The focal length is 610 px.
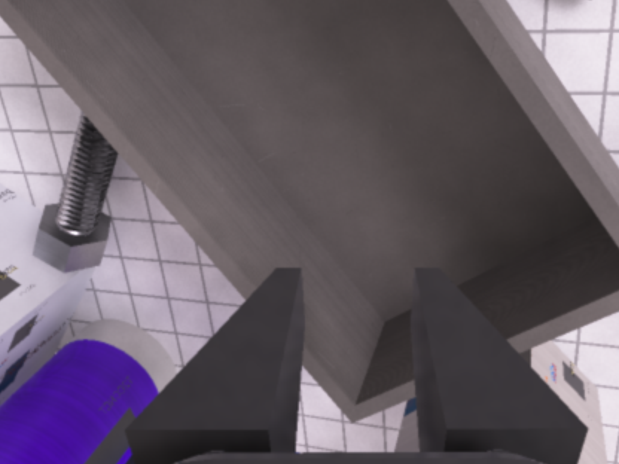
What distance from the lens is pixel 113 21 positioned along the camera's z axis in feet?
0.656

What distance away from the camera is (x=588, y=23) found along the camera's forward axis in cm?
16.6

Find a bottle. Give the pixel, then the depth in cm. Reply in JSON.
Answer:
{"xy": [40, 433], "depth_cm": 23.6}

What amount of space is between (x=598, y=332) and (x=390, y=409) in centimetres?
9.4

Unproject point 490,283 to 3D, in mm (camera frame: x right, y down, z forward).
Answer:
(62, 18, 203)

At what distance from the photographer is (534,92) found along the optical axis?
13.5 cm

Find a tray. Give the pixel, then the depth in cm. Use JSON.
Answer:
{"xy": [319, 85], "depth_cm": 20.0}

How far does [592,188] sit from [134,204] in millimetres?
179

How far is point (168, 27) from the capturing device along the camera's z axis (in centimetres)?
20.8

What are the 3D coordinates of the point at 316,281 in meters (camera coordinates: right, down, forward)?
(0.003, 0.017, 0.216)

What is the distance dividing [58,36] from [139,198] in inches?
3.34

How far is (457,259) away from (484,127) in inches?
1.99

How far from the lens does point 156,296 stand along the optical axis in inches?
10.81

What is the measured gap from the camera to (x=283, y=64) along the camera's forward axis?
0.658ft

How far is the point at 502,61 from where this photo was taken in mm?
134

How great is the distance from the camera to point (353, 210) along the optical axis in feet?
0.716

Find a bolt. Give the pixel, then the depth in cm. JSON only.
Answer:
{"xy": [79, 207], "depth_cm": 23.8}
